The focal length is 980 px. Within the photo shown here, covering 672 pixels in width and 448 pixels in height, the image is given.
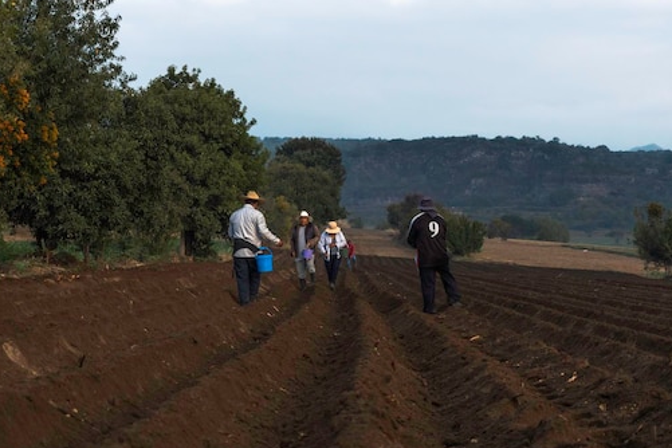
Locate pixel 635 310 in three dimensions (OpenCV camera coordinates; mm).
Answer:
(6377, 1847, 21104)

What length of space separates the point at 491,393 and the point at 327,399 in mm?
1577

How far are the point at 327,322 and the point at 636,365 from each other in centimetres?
699

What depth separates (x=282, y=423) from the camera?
8.61 metres

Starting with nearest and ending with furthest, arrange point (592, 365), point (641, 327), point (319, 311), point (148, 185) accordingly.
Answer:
point (592, 365)
point (641, 327)
point (319, 311)
point (148, 185)

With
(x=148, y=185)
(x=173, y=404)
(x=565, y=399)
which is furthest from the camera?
(x=148, y=185)

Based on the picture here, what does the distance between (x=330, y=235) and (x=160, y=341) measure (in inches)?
410

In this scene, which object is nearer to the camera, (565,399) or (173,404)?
(173,404)

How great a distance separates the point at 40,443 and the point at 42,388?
3.25ft

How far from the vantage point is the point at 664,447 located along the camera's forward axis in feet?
23.2

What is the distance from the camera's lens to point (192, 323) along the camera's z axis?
16192mm

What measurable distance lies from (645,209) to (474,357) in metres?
50.8

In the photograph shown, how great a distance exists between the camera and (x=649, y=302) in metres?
24.6

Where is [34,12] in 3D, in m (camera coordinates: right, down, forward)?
(-7.78, -5.45, 25.06)

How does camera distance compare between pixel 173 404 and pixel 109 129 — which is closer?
pixel 173 404

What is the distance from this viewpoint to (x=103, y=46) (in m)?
25.9

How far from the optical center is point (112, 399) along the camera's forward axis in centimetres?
863

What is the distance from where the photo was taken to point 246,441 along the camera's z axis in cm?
777

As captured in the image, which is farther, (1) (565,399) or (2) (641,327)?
(2) (641,327)

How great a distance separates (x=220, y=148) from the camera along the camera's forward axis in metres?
43.6

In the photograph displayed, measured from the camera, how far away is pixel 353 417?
7688 millimetres

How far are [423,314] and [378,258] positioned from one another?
51969 mm

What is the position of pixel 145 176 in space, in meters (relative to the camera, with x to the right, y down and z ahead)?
(-6.70, -1.68, 34.32)
